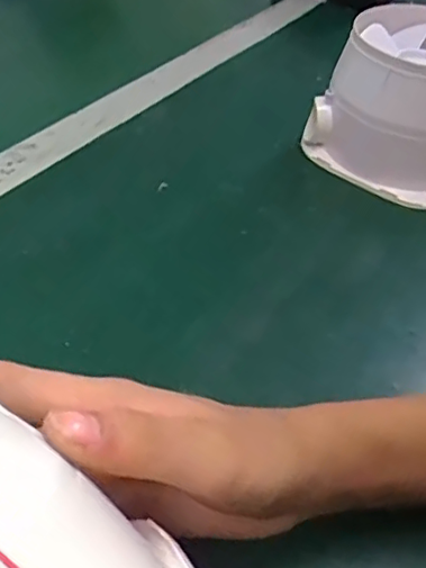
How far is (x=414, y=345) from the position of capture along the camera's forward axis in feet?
1.248

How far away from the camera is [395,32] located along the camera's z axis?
540 millimetres

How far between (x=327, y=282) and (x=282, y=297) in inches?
1.28

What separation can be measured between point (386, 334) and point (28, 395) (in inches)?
8.81

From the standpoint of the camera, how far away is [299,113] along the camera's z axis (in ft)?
1.884

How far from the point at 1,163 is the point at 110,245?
0.388 ft

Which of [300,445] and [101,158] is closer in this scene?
[300,445]

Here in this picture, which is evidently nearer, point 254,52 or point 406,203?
point 406,203

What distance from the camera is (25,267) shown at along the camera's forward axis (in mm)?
409

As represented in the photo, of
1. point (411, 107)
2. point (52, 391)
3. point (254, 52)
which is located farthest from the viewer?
point (254, 52)

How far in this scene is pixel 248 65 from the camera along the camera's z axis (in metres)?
0.619

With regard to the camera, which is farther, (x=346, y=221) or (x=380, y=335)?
(x=346, y=221)

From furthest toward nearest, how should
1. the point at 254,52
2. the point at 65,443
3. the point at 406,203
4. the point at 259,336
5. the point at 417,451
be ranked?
the point at 254,52
the point at 406,203
the point at 259,336
the point at 417,451
the point at 65,443

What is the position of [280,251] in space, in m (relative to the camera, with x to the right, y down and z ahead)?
(0.044, -0.021, 0.429)

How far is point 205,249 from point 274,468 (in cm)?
22.8

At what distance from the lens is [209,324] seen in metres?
0.385

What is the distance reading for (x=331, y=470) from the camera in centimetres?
25.5

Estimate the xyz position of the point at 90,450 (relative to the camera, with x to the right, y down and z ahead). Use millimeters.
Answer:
(-33, 44, 182)

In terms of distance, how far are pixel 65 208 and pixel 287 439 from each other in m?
0.264

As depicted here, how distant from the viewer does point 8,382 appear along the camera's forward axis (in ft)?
0.754

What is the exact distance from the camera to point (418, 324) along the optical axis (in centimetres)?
39.2

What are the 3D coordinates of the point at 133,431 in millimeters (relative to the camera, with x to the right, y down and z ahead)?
(-23, 42, 194)

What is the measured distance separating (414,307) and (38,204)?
0.253m
